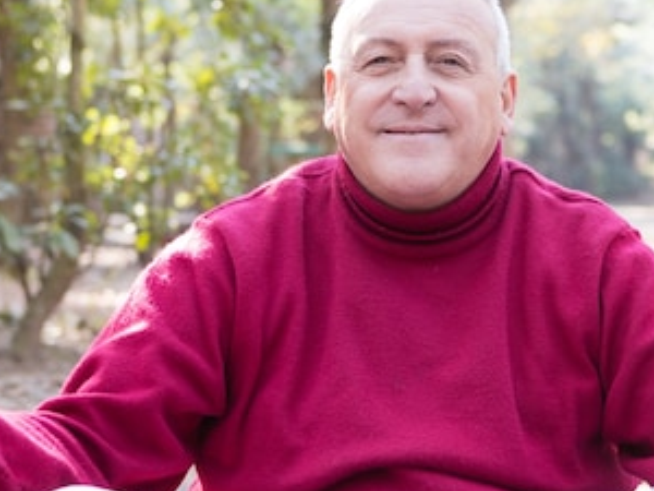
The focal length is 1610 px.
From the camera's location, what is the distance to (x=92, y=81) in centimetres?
810

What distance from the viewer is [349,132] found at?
8.84ft

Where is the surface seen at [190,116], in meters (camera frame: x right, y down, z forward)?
(-0.78, -0.74, 9.38)

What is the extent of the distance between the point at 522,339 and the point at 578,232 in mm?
218

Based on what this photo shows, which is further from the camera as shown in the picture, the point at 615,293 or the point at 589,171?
the point at 589,171

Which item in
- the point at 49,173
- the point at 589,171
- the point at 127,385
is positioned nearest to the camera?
the point at 127,385

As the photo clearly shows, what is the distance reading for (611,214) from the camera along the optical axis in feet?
9.00

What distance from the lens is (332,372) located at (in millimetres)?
2624

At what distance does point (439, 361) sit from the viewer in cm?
262

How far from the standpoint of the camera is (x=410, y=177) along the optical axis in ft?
8.60

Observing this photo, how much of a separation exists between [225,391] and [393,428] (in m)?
0.29

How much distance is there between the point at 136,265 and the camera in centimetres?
1379

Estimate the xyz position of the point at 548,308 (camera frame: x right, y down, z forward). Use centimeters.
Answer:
(37, 10, 265)

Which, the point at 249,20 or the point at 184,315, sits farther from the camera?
the point at 249,20

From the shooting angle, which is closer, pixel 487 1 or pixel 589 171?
pixel 487 1

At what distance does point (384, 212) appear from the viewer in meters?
2.68

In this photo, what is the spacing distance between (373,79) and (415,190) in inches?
8.2

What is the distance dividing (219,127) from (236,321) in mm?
6615

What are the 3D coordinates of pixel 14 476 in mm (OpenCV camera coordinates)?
(-449, 332, 2365)

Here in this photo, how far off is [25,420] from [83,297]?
27.9 ft

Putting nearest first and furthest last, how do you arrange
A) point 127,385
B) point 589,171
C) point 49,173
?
1. point 127,385
2. point 49,173
3. point 589,171

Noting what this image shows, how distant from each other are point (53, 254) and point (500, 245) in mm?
4843

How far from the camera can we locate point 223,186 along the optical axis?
8.18 m
